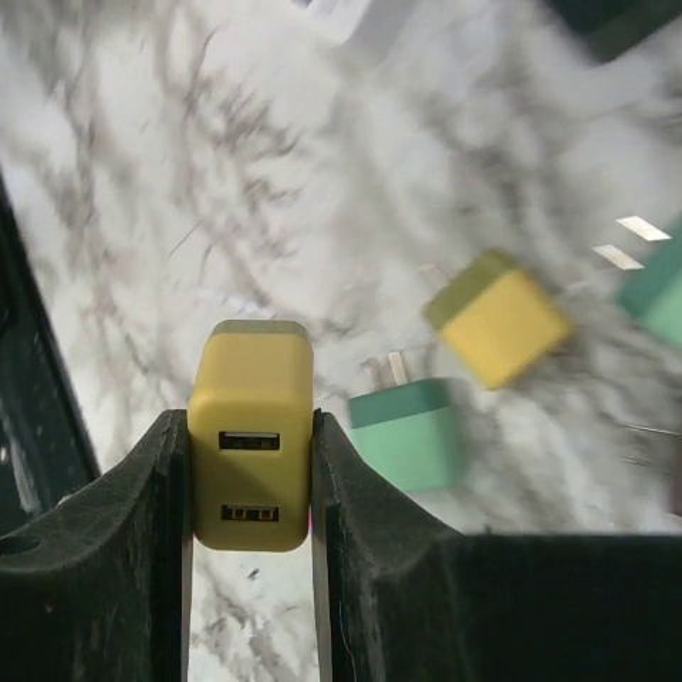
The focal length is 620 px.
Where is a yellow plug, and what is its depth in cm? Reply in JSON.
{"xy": [249, 401], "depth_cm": 12.3}
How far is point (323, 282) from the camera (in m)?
0.317
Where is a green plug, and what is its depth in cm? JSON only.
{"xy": [408, 436], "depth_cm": 26.2}
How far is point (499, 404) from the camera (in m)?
0.267
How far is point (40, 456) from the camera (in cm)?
45.3
